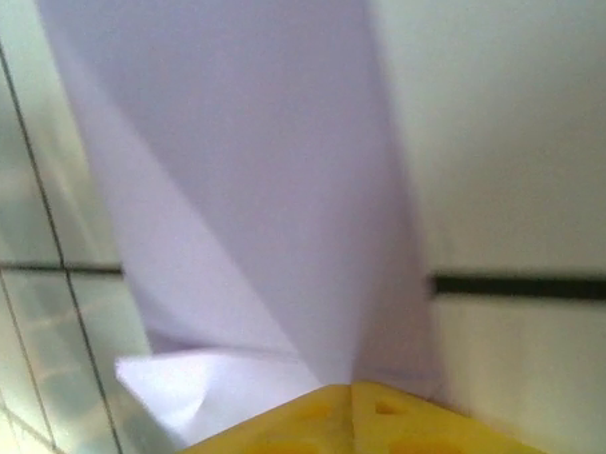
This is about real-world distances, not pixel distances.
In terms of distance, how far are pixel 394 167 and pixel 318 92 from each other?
0.058ft

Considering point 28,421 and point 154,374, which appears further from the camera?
point 28,421

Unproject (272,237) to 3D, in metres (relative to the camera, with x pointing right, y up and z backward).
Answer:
(-0.006, -0.002, -0.101)

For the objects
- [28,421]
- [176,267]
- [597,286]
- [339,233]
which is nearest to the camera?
[597,286]

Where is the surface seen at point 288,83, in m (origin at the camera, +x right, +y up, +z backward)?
(-0.002, 0.024, -0.087)

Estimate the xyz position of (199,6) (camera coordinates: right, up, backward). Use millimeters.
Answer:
(-19, 41, -99)

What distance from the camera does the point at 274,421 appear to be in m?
0.077

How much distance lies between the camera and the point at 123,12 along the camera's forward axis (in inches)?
4.69

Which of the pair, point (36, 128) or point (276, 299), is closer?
point (276, 299)

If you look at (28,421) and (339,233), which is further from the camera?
(28,421)

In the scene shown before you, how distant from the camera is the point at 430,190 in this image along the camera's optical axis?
7.2 centimetres

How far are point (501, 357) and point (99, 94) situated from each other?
116mm

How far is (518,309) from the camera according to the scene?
67 millimetres

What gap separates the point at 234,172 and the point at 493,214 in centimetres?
5.4

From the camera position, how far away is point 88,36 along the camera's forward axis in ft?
0.441

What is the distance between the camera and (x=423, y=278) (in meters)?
0.077

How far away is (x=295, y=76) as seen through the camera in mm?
85

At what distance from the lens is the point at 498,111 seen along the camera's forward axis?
0.062m

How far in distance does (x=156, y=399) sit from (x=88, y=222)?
58 millimetres

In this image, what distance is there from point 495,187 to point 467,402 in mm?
34

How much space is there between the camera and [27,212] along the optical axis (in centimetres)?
21.1

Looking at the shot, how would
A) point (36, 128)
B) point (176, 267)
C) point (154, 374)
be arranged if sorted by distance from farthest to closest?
1. point (36, 128)
2. point (154, 374)
3. point (176, 267)

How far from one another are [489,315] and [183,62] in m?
0.076
